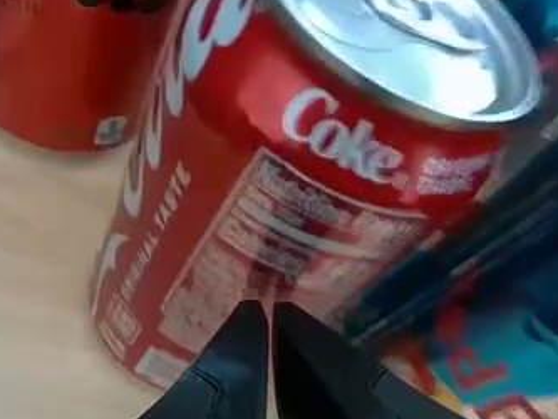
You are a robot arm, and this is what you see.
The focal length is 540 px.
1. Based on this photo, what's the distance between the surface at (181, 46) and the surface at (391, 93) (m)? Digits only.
0.040
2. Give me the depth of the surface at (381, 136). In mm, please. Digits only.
88
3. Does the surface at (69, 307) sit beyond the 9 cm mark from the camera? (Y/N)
Y
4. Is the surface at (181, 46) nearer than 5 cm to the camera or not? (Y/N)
N
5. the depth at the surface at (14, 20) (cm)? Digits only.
14.8
